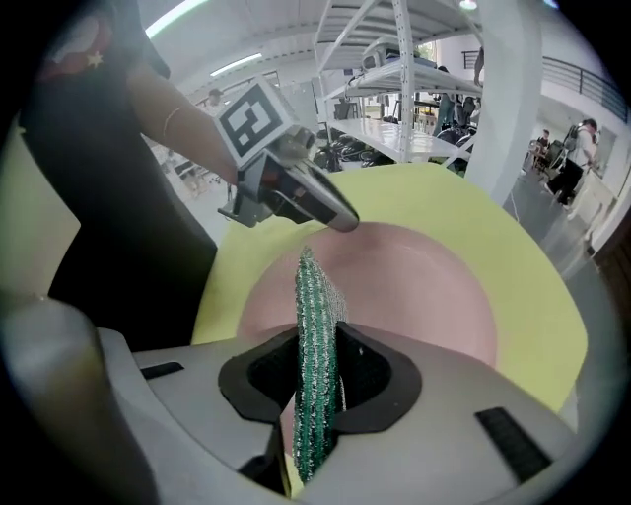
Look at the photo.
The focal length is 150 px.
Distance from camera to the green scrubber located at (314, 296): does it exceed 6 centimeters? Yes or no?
Yes

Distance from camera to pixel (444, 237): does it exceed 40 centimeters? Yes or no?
No

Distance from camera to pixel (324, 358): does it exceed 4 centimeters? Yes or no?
Yes

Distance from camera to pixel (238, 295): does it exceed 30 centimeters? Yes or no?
No

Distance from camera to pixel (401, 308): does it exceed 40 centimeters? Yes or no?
No

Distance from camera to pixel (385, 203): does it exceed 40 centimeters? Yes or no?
No

